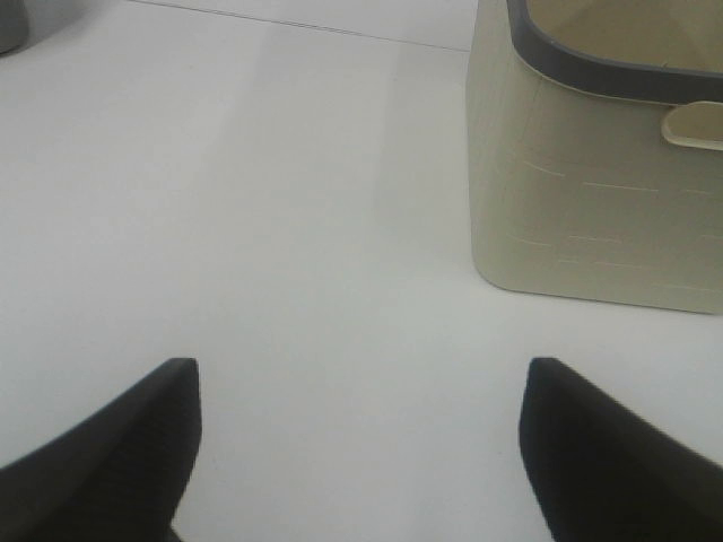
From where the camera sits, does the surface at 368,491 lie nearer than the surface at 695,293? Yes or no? yes
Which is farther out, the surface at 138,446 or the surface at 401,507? The surface at 401,507 lies farther out.
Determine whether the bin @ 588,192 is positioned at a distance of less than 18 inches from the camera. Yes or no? yes
